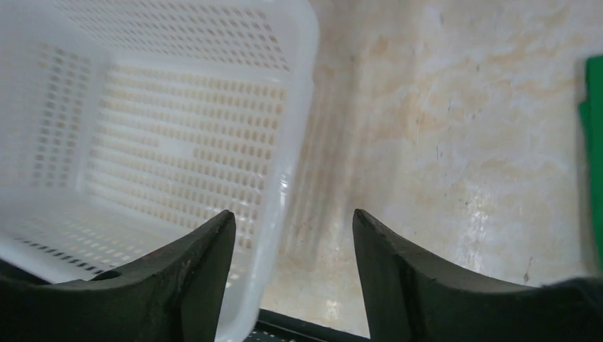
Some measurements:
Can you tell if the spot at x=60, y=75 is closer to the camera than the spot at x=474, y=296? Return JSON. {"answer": false}
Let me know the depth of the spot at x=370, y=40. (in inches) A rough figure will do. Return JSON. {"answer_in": 12}
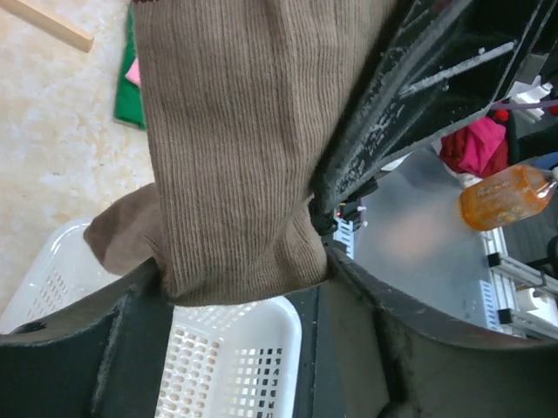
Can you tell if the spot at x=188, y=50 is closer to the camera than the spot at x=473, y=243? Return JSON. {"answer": true}
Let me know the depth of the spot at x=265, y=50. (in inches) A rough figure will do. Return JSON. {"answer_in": 4}
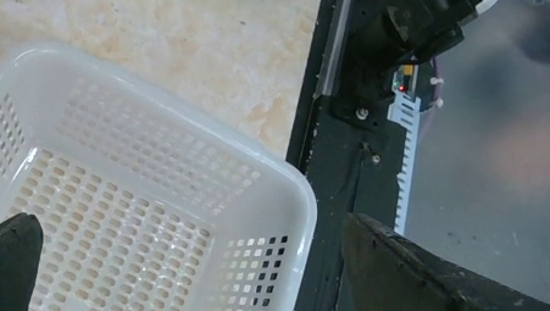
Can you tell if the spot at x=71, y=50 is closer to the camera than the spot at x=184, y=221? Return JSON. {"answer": true}
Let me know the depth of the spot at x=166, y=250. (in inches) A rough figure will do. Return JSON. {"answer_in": 18}
